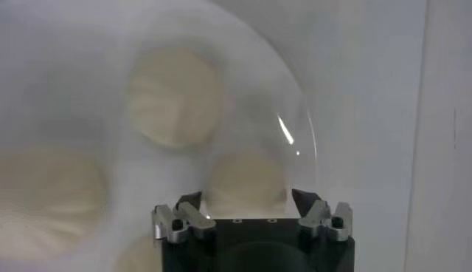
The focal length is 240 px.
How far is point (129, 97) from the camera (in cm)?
20.0
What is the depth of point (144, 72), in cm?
20.2
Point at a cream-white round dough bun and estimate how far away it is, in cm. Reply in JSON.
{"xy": [51, 180], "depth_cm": 17.9}
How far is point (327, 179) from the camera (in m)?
0.28
